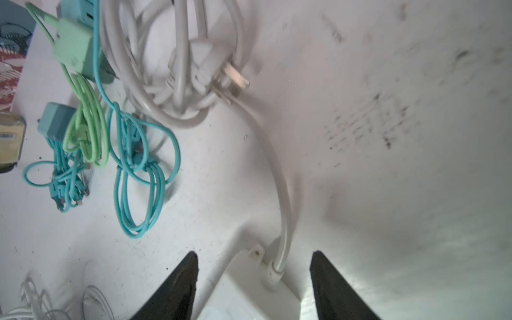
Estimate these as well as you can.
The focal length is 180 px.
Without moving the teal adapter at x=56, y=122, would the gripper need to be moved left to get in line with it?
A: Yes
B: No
A
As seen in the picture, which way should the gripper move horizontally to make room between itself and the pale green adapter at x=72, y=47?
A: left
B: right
B
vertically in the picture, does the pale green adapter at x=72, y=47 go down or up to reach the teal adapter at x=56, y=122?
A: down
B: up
A
